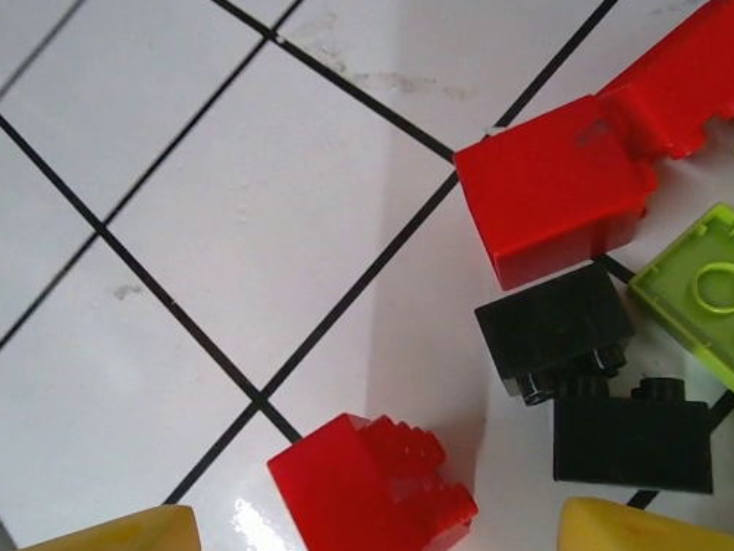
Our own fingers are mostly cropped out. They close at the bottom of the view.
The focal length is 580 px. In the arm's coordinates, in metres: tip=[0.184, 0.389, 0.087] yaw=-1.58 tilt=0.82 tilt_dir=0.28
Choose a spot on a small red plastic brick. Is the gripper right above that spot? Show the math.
Small red plastic brick: pixel (370, 512)
Going straight down, the gripper lands at: (394, 530)
Offset right in the image ≈ -0.005 m
Offset up in the image ≈ 0.003 m
Image right, in the arm's axes = (cos(yaw), sin(yaw)) = (cos(-1.58), sin(-1.58)) = (-0.009, -1.000)
Image up, in the arm's axes = (-sin(yaw), cos(yaw)) = (1.000, -0.009)
Move = offset right × image right + offset up × image up = -0.005 × (-0.009, -1.000) + 0.003 × (1.000, -0.009) = (0.003, 0.005) m
Target = tip + move = (0.184, 0.389) + (0.003, 0.005) = (0.187, 0.394) m
Distance to move = √(0.003² + 0.005²) = 0.006 m
Lined up (within 0.02 m)? 0.006 < 0.02, so yes
